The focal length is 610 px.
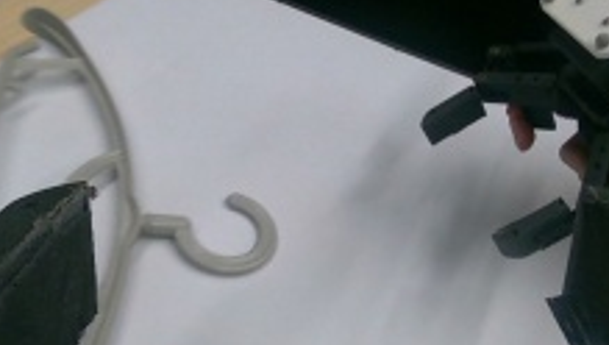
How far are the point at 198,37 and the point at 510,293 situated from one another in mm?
331

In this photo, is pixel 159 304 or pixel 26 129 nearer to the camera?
pixel 159 304

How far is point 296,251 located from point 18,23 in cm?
34.7

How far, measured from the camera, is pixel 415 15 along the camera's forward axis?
3.099 feet

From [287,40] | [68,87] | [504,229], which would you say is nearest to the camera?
[504,229]

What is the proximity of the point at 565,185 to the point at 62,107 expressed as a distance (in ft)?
1.27

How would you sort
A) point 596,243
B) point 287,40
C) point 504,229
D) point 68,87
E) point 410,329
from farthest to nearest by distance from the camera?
point 287,40, point 68,87, point 410,329, point 504,229, point 596,243

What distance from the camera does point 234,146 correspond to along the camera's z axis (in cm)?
44.2

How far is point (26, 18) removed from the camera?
18.86 inches

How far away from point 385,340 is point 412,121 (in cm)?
21.2

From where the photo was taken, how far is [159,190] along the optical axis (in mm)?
397

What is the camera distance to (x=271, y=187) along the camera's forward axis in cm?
41.8

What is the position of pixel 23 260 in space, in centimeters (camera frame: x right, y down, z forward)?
(-3.4, 1.1, 7.2)

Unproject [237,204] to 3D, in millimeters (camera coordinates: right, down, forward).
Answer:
(-44, 21, 397)

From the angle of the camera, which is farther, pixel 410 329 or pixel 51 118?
pixel 51 118

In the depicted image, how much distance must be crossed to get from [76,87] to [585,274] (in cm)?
43.2

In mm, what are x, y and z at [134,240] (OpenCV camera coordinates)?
(-103, 41, 359)

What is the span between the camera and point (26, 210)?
8.3cm

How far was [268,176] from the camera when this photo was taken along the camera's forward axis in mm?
425

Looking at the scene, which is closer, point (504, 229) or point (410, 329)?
point (504, 229)

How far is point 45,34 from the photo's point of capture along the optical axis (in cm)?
47.7

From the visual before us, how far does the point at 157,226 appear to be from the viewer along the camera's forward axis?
36.5cm

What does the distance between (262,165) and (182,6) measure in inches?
8.60
